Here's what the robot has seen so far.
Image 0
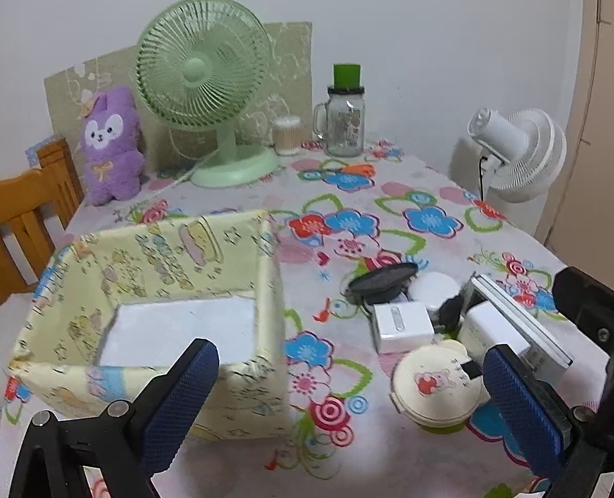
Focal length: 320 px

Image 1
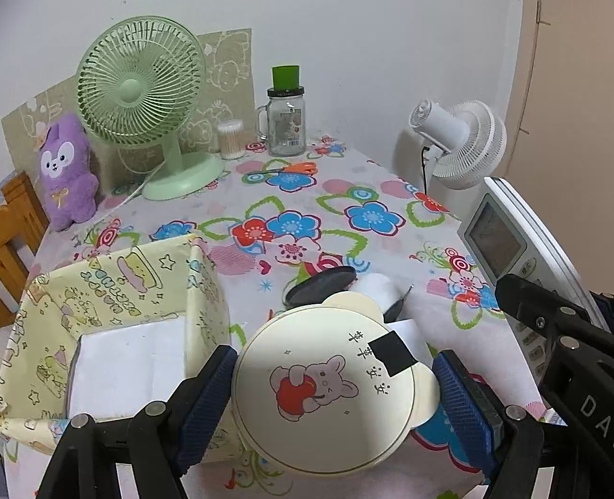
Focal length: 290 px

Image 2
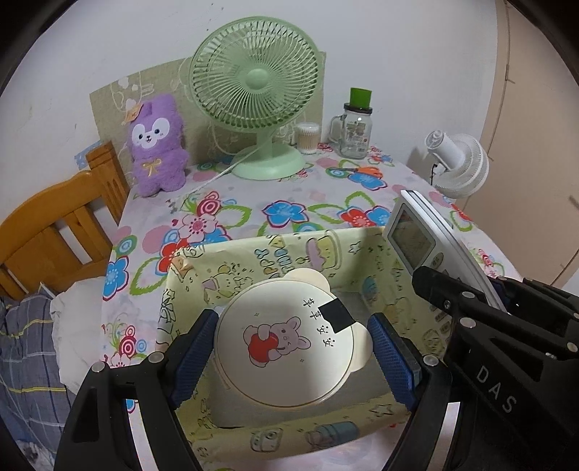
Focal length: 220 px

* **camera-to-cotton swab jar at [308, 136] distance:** 50.0cm
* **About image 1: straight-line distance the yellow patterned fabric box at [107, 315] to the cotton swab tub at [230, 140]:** 43.5cm
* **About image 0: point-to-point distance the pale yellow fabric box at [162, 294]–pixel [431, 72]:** 79.1cm
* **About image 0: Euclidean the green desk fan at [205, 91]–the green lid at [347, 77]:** 26.7cm
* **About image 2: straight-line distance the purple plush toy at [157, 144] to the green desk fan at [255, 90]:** 23.1cm
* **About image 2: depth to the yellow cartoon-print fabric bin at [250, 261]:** 18.9cm
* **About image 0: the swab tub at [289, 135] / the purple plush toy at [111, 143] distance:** 35.2cm
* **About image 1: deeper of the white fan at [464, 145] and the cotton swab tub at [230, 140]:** the white fan
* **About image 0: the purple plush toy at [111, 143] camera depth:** 48.7cm
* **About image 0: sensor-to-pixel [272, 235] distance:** 24.4cm
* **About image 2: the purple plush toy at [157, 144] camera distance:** 34.7cm
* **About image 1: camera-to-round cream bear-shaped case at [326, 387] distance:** 10.0cm
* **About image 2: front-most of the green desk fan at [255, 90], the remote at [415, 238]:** the remote
